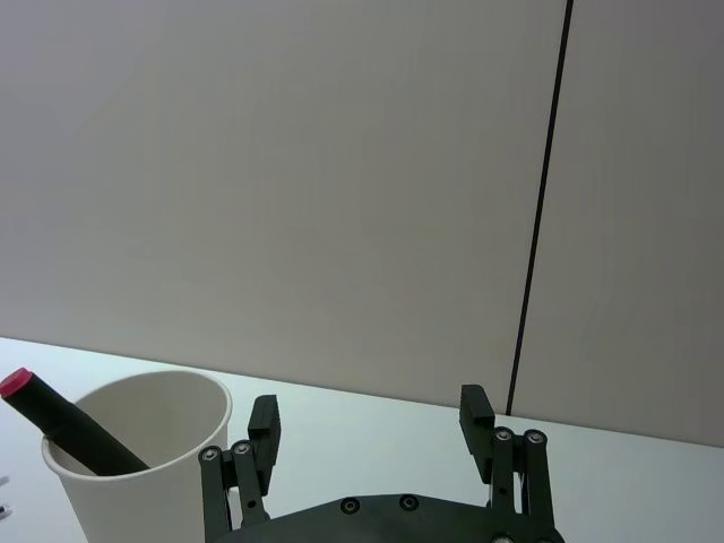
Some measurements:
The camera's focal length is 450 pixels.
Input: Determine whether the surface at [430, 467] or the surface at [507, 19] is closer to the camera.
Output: the surface at [507, 19]
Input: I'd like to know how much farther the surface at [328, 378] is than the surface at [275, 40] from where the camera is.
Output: 11.0 cm
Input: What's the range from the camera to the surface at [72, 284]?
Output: 48.8 cm
